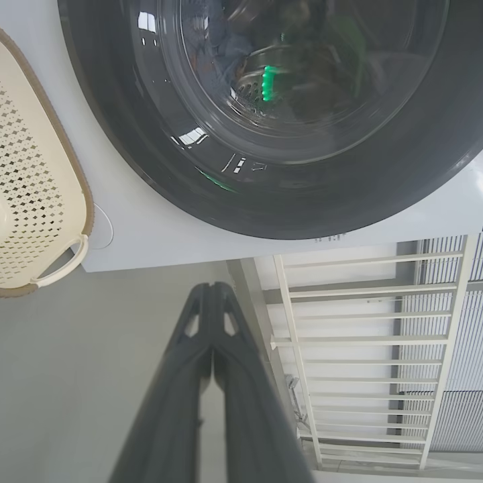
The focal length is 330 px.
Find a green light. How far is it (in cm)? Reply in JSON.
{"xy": [270, 71], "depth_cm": 40.9}
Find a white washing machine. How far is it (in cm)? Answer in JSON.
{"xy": [288, 125], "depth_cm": 41.7}
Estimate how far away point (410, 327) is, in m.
1.66
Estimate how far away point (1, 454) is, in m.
0.44
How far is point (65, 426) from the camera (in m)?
0.55
